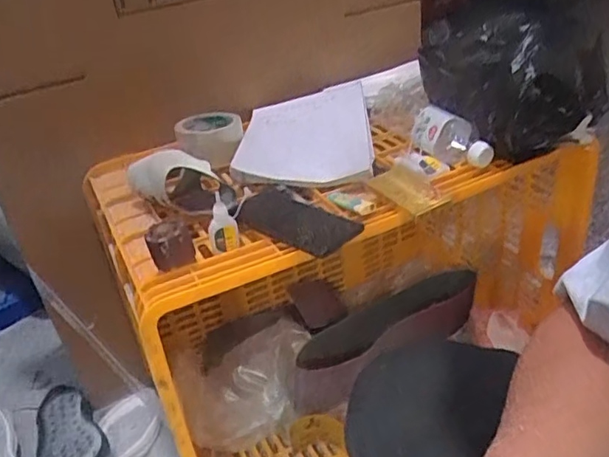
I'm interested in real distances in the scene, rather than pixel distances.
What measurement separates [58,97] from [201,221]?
0.379 m

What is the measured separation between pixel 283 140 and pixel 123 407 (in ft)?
1.940

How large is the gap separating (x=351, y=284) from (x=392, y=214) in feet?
1.829

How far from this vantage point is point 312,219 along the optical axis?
66.7 cm

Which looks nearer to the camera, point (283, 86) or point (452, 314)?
point (452, 314)

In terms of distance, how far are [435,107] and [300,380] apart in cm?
44.6

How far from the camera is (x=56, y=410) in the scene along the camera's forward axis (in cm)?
107.3

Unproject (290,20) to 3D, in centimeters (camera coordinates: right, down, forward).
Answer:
(-2.7, -40.9, 112.6)

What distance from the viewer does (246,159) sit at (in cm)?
83.3

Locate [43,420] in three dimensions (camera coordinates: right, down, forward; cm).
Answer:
(-47.9, 35.3, 107.0)

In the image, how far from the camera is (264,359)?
99.4cm

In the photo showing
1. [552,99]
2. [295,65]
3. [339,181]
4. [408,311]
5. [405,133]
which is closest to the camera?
[552,99]

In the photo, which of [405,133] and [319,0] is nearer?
[405,133]

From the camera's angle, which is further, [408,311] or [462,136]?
[408,311]

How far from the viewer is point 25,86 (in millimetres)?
830

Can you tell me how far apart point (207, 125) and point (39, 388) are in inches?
26.52

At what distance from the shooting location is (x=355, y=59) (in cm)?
146.5

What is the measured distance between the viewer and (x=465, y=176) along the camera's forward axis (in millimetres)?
737

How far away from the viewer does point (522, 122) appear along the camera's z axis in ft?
2.174

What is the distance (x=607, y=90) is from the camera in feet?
2.590

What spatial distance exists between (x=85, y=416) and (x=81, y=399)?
0.067 m

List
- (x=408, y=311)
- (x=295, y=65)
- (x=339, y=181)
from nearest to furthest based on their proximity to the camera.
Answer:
(x=339, y=181) → (x=408, y=311) → (x=295, y=65)

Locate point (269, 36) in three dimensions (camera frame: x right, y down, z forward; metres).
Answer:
(-0.069, -0.374, 1.119)
